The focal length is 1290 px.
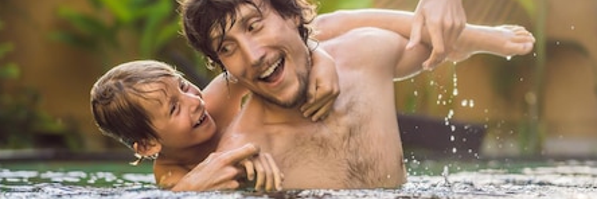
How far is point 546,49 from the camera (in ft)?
33.7

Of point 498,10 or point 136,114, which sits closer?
point 136,114

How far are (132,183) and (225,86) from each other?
26.7 inches

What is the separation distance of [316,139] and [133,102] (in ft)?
1.54

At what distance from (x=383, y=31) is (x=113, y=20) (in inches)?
271

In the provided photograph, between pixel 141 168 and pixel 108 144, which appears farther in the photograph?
pixel 108 144

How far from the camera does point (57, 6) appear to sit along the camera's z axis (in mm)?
10349

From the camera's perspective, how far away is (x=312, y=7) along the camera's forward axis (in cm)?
332

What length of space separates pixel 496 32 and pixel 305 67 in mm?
741

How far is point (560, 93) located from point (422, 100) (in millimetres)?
1139

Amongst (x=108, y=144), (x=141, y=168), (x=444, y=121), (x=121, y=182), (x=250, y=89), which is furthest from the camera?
(x=108, y=144)

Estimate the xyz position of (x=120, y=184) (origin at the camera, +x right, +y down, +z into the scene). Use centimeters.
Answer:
(-55, 26, 397)

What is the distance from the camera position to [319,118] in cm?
328

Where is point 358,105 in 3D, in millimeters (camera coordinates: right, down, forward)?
(155, 16, 3346)

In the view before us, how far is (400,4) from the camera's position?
1020cm

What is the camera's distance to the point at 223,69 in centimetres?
327

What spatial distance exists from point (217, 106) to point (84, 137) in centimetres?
681

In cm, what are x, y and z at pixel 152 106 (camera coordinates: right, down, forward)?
(-36, 2, 321)

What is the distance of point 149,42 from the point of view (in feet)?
32.8

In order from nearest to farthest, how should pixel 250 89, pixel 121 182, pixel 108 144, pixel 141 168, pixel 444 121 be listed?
1. pixel 250 89
2. pixel 121 182
3. pixel 141 168
4. pixel 444 121
5. pixel 108 144

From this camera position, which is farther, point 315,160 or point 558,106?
point 558,106

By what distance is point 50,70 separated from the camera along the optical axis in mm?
10378

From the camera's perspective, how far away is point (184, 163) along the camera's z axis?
3505 millimetres
